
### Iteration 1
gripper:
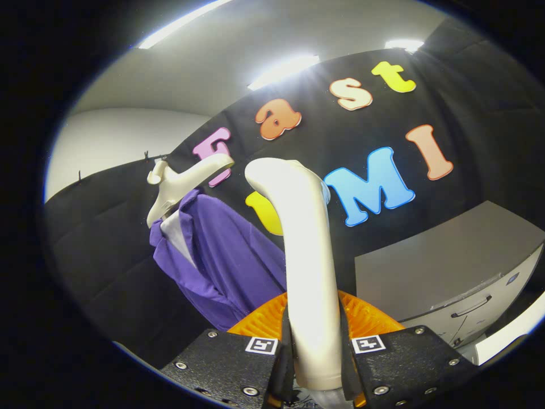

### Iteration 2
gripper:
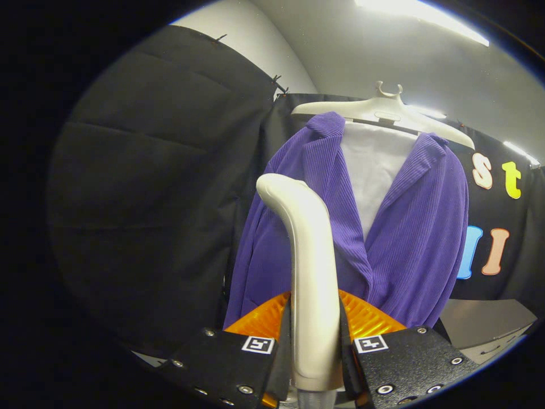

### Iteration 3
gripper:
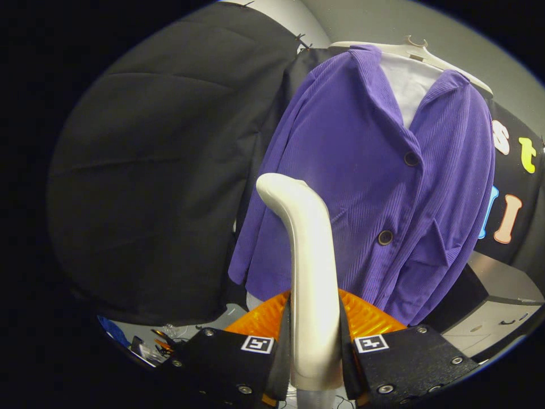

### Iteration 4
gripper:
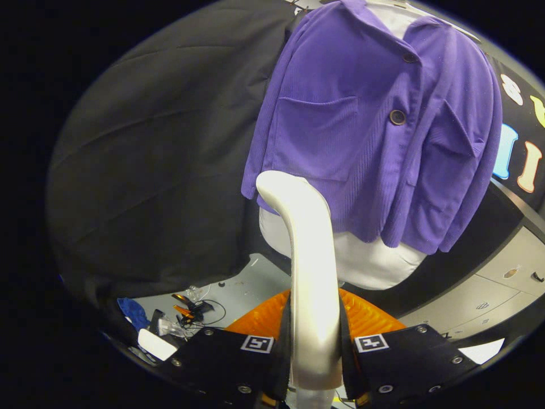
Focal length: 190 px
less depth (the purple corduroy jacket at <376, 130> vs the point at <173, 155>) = the purple corduroy jacket at <376, 130>
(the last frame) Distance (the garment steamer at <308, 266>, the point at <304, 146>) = 19.0 cm
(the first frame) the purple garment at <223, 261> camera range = 36.3 cm
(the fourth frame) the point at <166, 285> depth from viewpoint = 100.2 cm
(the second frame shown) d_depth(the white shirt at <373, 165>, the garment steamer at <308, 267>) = 14.6 cm
